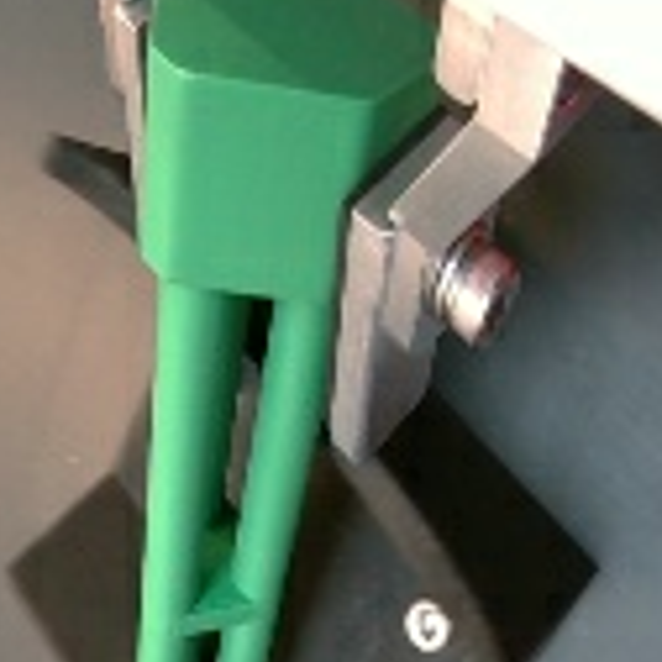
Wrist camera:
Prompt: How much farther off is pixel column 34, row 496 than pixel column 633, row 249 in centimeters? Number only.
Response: 8.3

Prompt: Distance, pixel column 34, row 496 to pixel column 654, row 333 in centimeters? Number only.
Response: 19.7

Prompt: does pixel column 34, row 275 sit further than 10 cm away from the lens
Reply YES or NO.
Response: YES

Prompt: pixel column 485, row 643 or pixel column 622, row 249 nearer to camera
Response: pixel column 485, row 643

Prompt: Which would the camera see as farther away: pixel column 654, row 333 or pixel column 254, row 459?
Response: pixel column 654, row 333

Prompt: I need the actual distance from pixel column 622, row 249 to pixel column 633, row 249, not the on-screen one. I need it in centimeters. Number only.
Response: 0.2

